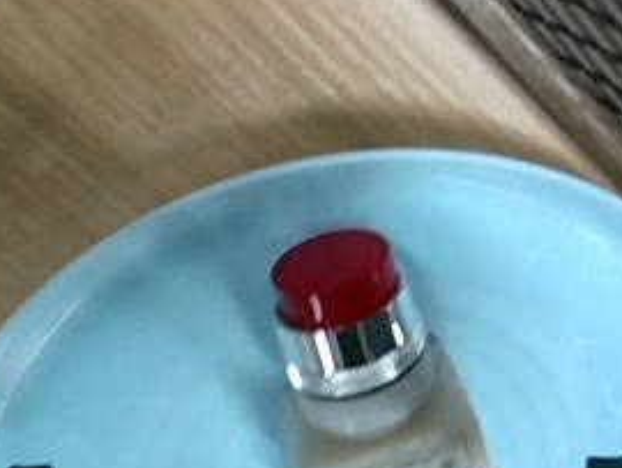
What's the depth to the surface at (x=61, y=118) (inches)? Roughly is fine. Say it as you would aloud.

Seven inches

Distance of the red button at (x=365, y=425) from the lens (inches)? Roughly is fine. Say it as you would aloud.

Seven inches

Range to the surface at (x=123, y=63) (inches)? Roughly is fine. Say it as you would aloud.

Six inches

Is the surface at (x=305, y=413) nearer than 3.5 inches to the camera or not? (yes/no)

No

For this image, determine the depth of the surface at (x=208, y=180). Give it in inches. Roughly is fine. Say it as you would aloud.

Seven inches

